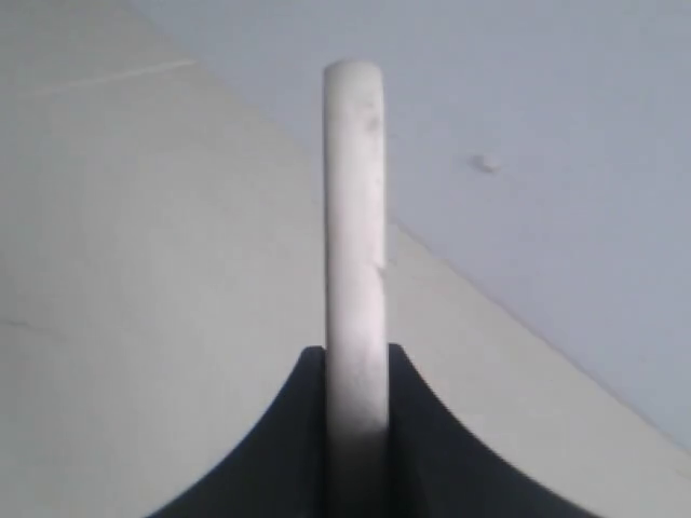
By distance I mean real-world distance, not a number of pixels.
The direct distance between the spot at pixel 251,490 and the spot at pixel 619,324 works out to 45.6 cm.
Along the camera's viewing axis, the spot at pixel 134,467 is 36.8 cm out.
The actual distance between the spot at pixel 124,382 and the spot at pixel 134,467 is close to 6.9 cm.
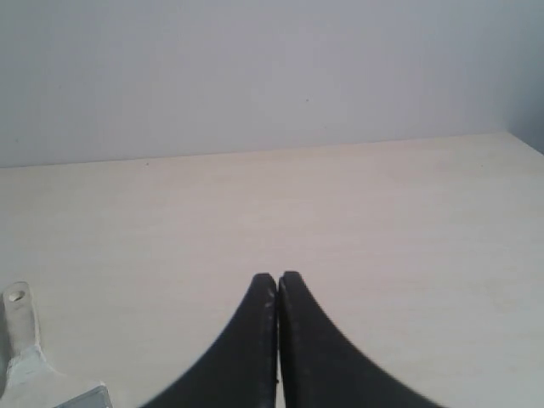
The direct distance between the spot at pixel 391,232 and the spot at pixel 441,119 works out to 30.0 cm.
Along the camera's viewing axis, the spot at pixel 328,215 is 51.7 cm out.
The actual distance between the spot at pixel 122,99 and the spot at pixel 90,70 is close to 5.7 cm.
